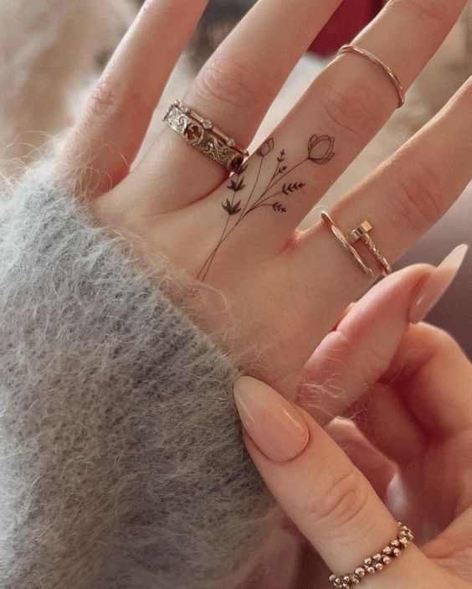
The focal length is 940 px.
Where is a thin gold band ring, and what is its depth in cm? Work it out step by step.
Location: (379, 64)
Edges: (343, 45), (404, 92)
Span in pixels = √((404 - 343)² + (92 - 45)²) = 77 px
Actual span ≈ 1.7 cm
Depth = focal length · actual span / span in pixels = 940 · 1.7 / 77 = 20.8 cm
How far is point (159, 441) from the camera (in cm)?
19.3
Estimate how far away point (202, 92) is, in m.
0.207
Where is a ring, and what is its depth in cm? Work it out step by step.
Location: (205, 136)
Edges: (168, 110), (242, 164)
Span in pixels = √((242 - 168)² + (164 - 110)²) = 92 px
Actual span ≈ 2.0 cm
Depth = focal length · actual span / span in pixels = 940 · 2.0 / 92 = 20.4 cm
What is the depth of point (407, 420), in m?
0.254
